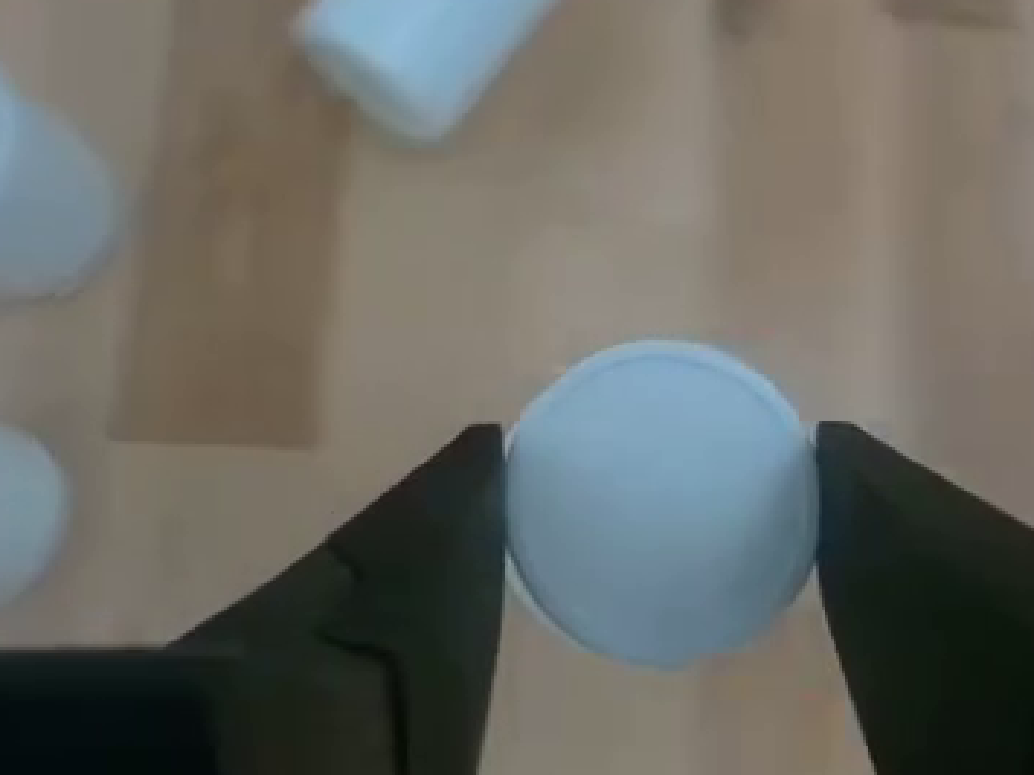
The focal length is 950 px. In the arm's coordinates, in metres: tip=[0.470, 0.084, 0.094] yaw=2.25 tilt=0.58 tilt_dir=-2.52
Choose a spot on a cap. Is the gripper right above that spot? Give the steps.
Cap: pixel (660, 448)
Spot straight below the gripper: (661, 460)
Error right in the picture ≈ -0.001 m
Error up in the picture ≈ 0.001 m
Picture right, in the arm's axes = (cos(yaw), sin(yaw)) = (cos(2.25), sin(2.25)) = (-0.628, 0.778)
Picture up, in the arm's axes = (-sin(yaw), cos(yaw)) = (-0.778, -0.628)
Move = error right * picture right + error up * picture up = -0.001 * (-0.628, 0.778) + 0.001 * (-0.778, -0.628) = (0.000, -0.001) m
New position = tip + move = (0.470, 0.084) + (0.000, -0.001) = (0.470, 0.083) m
Length of the move = sqrt(0.000^2 + (-0.001)^2) = 0.001 m
Lined up (within 0.02 m)? 0.001 < 0.02, so yes
